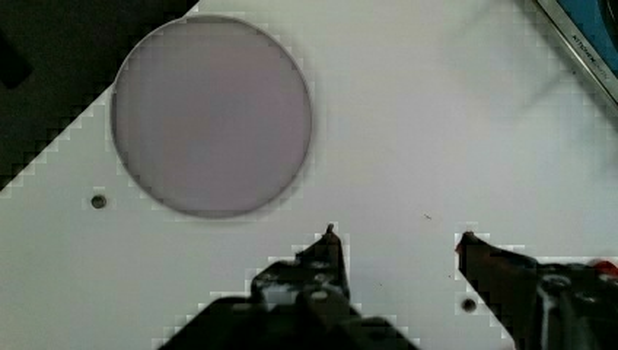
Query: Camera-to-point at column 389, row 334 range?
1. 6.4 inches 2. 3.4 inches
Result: 2. 3.4 inches
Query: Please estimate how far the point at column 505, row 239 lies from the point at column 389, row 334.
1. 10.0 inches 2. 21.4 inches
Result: 2. 21.4 inches
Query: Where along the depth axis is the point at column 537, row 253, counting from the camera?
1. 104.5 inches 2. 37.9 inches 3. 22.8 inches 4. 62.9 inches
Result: 3. 22.8 inches
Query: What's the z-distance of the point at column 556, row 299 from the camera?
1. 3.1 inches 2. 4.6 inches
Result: 2. 4.6 inches
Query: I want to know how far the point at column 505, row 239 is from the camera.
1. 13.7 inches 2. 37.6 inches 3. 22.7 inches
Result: 3. 22.7 inches
